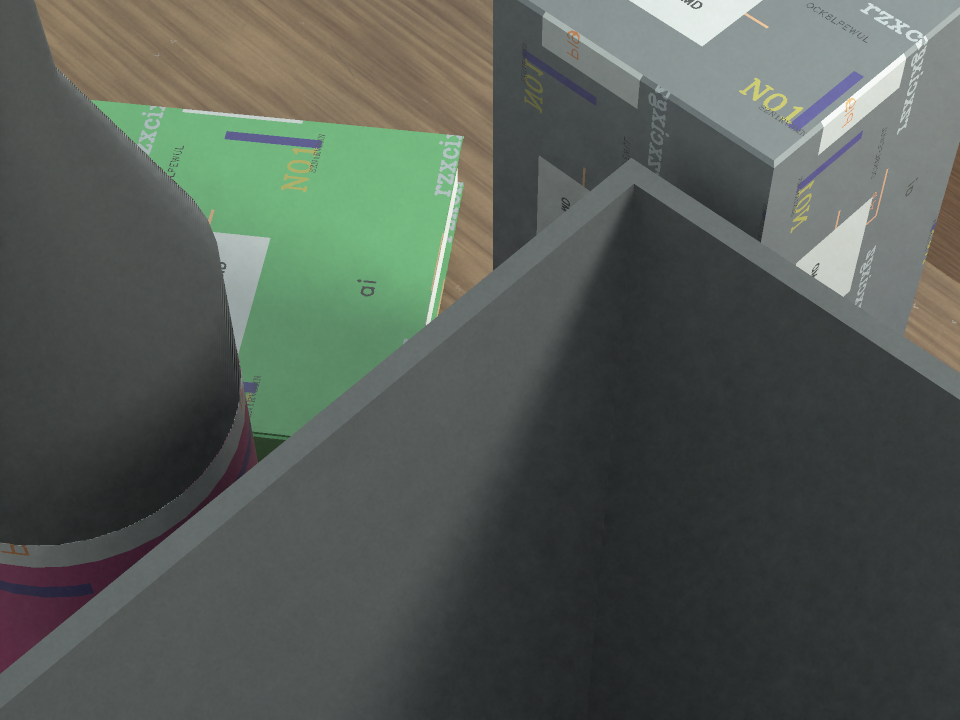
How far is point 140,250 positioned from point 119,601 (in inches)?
3.23

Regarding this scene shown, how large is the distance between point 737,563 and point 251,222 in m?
0.252

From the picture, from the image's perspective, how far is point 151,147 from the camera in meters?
0.608

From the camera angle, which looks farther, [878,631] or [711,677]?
[711,677]

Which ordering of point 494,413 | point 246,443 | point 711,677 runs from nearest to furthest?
point 494,413, point 246,443, point 711,677

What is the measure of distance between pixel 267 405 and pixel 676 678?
161 mm

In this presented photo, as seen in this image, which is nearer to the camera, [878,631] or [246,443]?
[878,631]

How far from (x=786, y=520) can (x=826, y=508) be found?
0.015 meters

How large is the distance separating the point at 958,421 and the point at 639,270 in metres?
0.070

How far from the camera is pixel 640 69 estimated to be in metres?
0.339

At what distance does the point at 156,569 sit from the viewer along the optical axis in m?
0.283

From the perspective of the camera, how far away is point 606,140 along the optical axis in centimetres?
35.8

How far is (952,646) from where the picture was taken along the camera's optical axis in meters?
0.348

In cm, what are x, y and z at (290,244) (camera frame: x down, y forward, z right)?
(-3.7, 58.2, -6.0)

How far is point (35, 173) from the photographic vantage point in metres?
0.317

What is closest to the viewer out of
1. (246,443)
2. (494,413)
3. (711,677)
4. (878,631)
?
(494,413)

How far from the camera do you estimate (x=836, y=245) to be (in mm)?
373

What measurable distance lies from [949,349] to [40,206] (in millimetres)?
349

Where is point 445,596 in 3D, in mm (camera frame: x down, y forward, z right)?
(48, 375, -7)

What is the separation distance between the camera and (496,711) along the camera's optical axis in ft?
1.447

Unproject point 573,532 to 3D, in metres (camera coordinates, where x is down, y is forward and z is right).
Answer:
(0.039, 0.411, 0.021)

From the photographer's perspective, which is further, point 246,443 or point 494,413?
point 246,443

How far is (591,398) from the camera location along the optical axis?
0.374m
